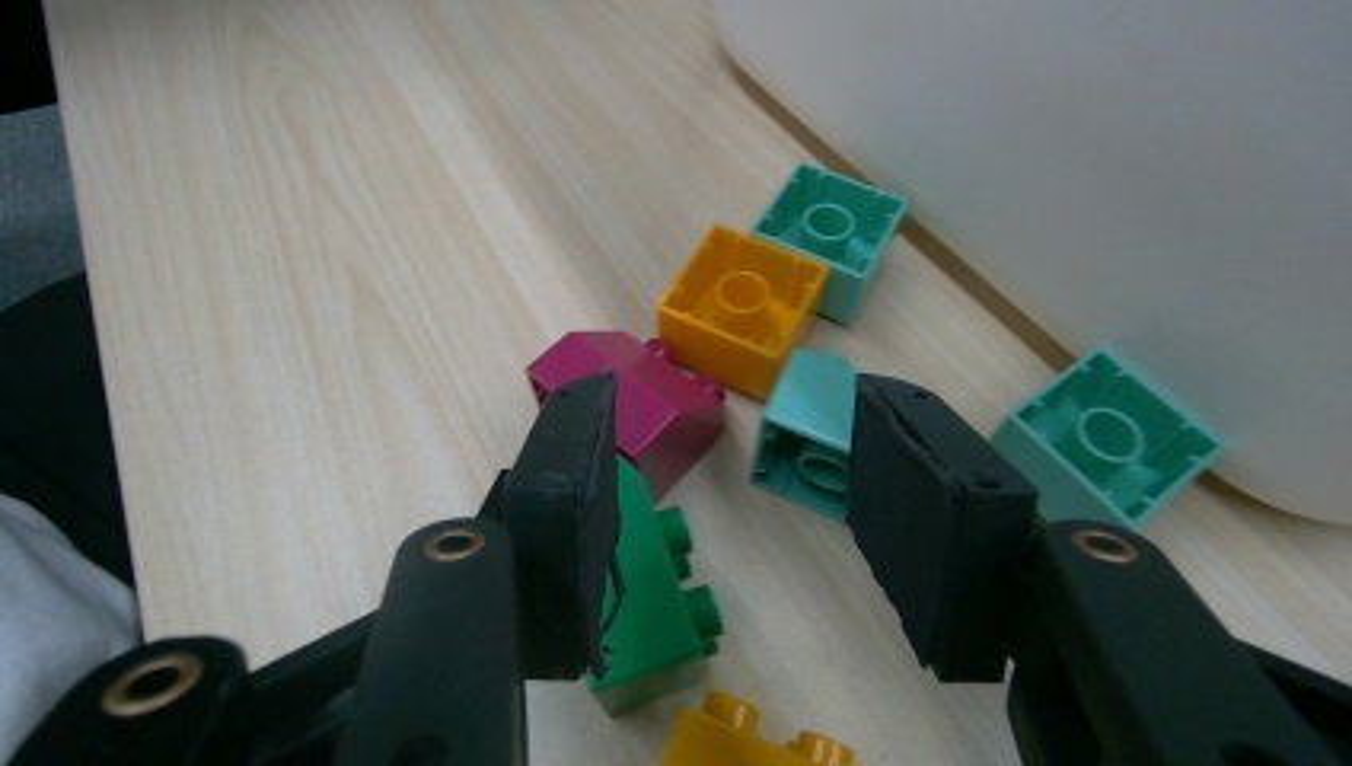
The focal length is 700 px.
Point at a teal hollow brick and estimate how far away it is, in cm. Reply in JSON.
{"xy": [1111, 448], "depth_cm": 15.0}
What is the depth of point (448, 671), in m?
0.052
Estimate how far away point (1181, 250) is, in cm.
13.2
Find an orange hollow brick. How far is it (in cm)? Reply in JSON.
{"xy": [744, 295], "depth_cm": 17.2}
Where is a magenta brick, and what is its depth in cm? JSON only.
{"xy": [668, 400], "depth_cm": 14.2}
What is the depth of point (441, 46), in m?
0.262
